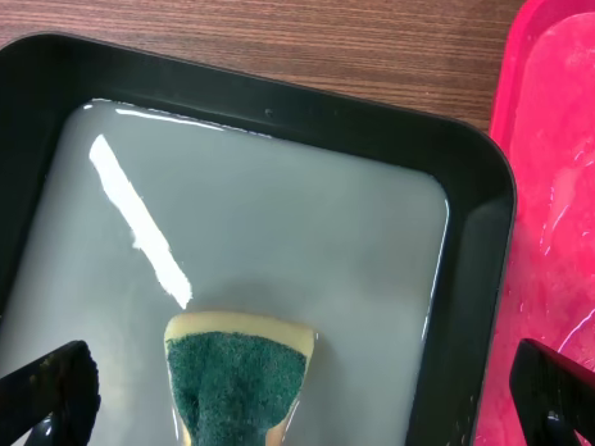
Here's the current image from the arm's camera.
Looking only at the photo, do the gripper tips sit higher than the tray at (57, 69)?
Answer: no
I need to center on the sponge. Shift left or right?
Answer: left
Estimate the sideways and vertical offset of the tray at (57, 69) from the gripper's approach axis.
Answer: left 9.6 cm, then up 5.2 cm
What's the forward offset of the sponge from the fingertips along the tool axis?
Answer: approx. 3.5 cm
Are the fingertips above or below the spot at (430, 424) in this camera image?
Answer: above
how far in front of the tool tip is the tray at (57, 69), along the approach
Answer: approx. 10.0 cm
